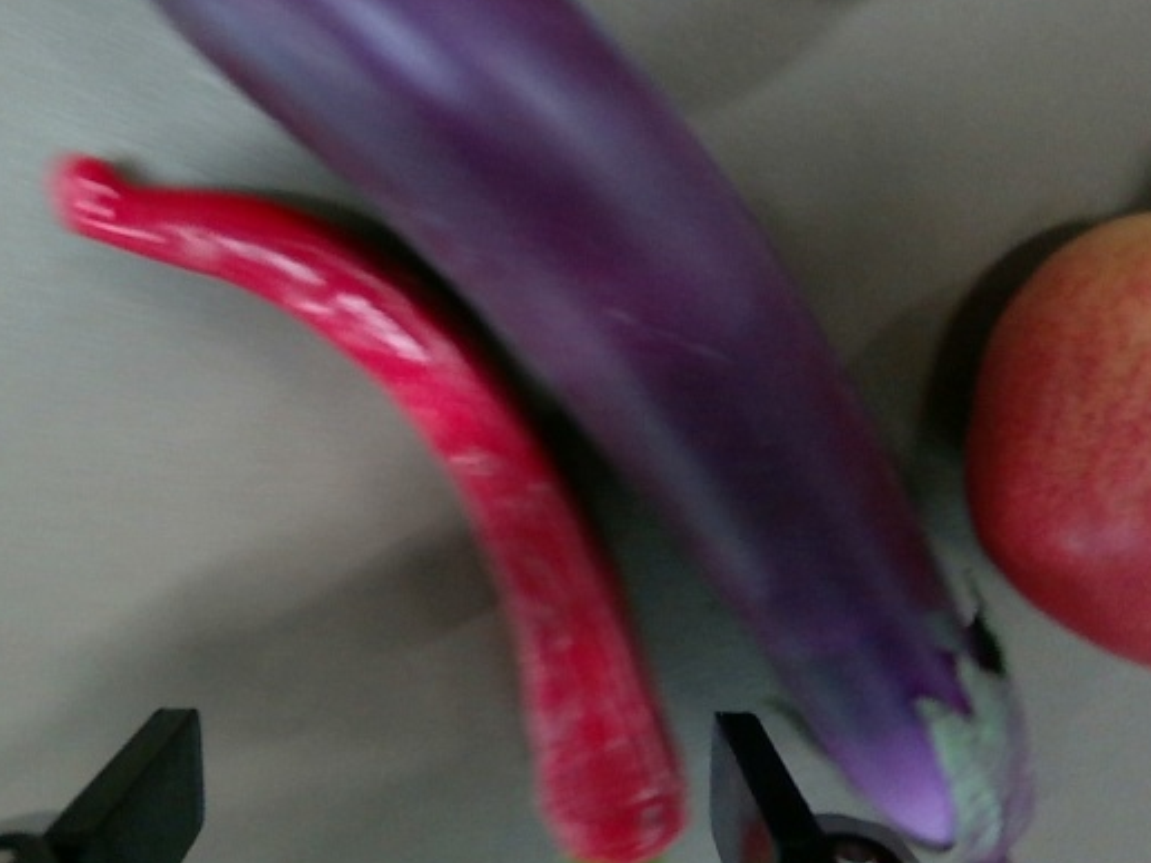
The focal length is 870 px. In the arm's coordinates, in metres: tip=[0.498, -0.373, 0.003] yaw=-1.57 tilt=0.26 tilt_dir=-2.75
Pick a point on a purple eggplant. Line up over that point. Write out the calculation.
Purple eggplant: at (384, 25)
Where the gripper would land: (456, 695)
Error right in the image ≈ -0.005 m
Error up in the image ≈ 0.121 m
Image right, in the arm's axes = (cos(yaw), sin(yaw)) = (cos(-1.57), sin(-1.57)) = (0.001, -1.000)
Image up, in the arm's axes = (-sin(yaw), cos(yaw)) = (1.000, 0.001)
Move = error right · image right + error up · image up = -0.005 · (0.001, -1.000) + 0.121 · (1.000, 0.001) = (0.121, 0.005) m
New position = tip + move = (0.498, -0.373) + (0.121, 0.005) = (0.619, -0.368) m
Length of the move = √(0.121² + 0.005²) = 0.121 m
Lined up already (within 0.02 m)? 0.121 ≥ 0.02, so no
